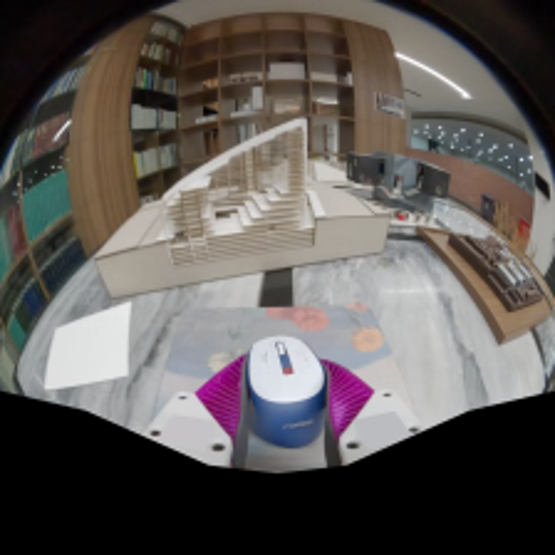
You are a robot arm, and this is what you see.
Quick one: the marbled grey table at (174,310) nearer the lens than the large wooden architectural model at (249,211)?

yes

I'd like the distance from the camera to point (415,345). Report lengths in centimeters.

Somewhere near 22.2 centimeters.

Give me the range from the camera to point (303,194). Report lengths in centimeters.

Around 31.4 centimeters.

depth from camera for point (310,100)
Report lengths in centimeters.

I'd estimate 197.5 centimeters.

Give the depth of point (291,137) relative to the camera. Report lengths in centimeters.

Approximately 27.0 centimeters.

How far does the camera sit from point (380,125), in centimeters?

It's about 192.2 centimeters away.

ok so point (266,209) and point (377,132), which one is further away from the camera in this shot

Point (377,132) sits farther back.

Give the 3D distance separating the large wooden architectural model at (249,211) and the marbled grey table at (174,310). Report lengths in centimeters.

Somewhere around 19.3 centimeters.

